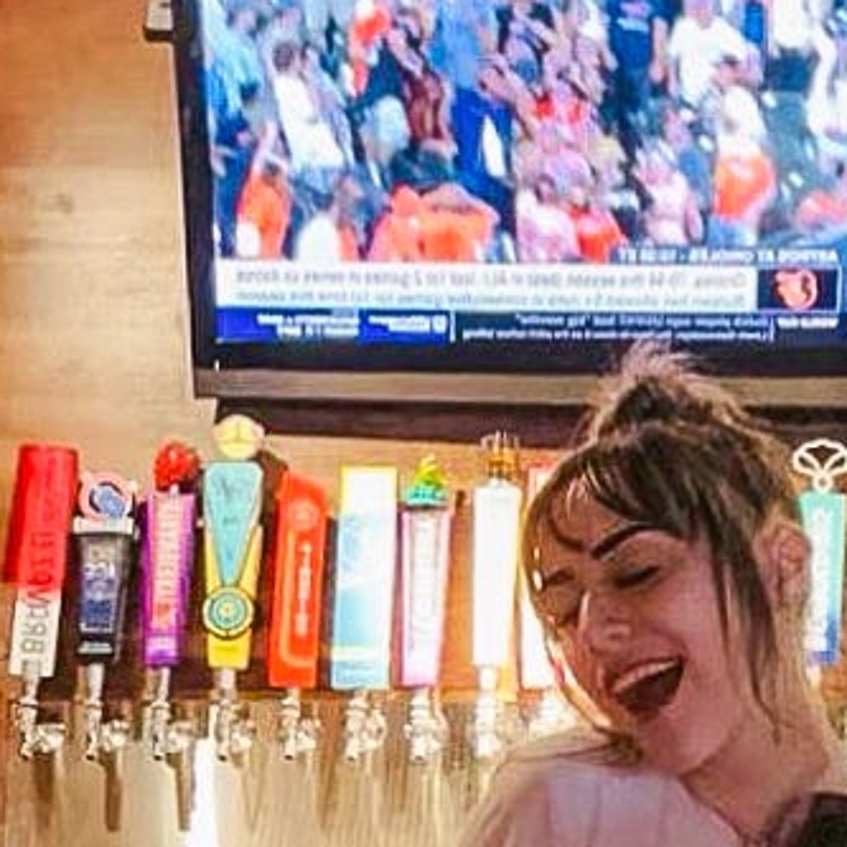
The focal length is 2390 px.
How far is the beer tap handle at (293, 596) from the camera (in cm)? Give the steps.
Edges: (302, 473), (287, 760)
True size ≈ 32.2 cm
Size in pixels = √((302 - 287)² + (760 - 473)²) = 287 px
Distance from the camera = focal length × true size / size in pixels = 2390 × 32.2 / 287 = 268.1 cm
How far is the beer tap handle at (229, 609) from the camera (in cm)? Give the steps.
Edges: (234, 414), (231, 760)
True size ≈ 38.8 cm
Size in pixels = √((234 - 231)² + (760 - 414)²) = 346 px
Distance from the camera = focal length × true size / size in pixels = 2390 × 38.8 / 346 = 268.0 cm
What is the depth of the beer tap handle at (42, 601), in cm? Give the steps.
Edges: (46, 442), (26, 760)
True size ≈ 35.4 cm
Size in pixels = √((46 - 26)² + (760 - 442)²) = 319 px
Distance from the camera = focal length × true size / size in pixels = 2390 × 35.4 / 319 = 265.2 cm
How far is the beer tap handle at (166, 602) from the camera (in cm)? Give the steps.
Edges: (170, 441), (166, 760)
True size ≈ 35.8 cm
Size in pixels = √((170 - 166)² + (760 - 441)²) = 319 px
Distance from the camera = focal length × true size / size in pixels = 2390 × 35.8 / 319 = 268.2 cm
